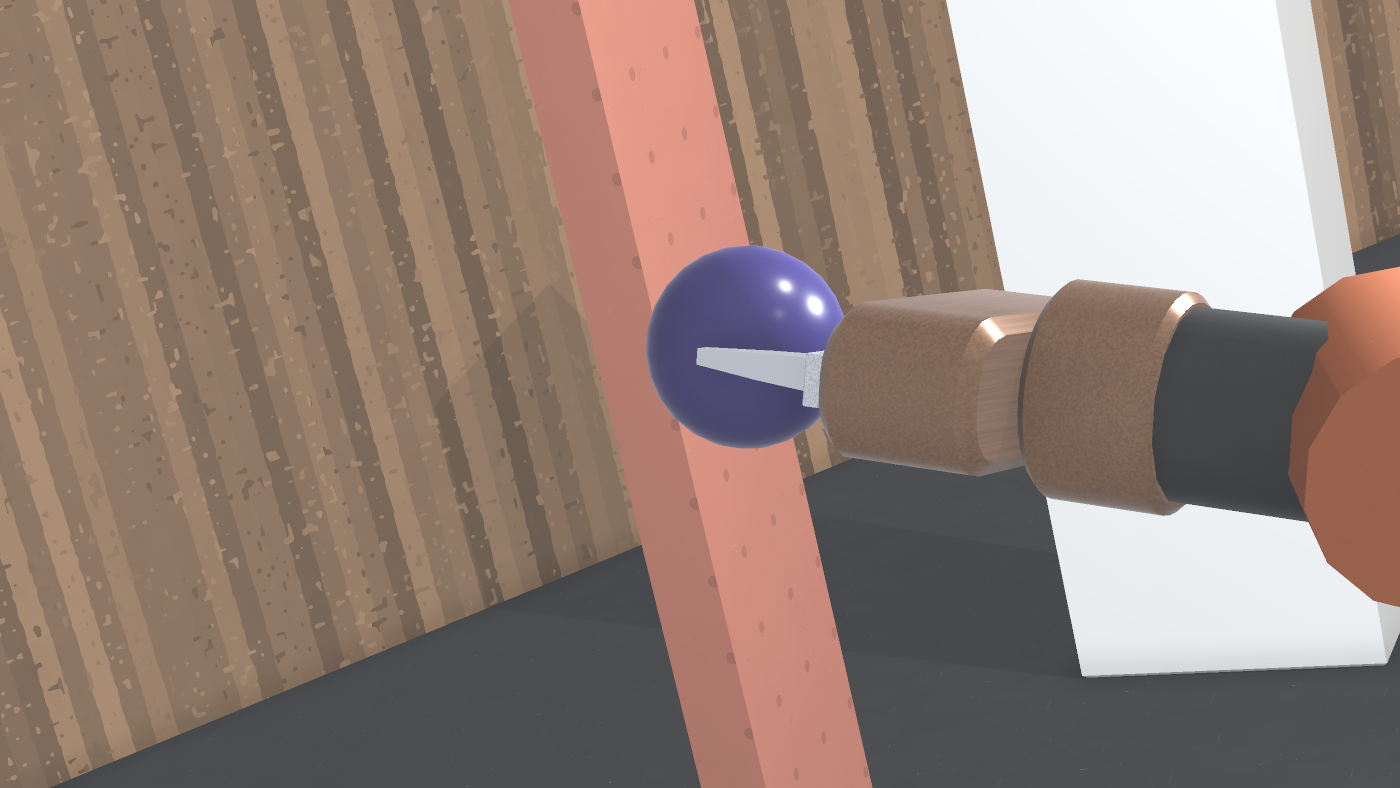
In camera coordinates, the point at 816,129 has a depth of 367 cm.
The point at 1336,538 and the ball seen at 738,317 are 21 cm apart.
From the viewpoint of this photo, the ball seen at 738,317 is 93 cm away.
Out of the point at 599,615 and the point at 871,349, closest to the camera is the point at 871,349.
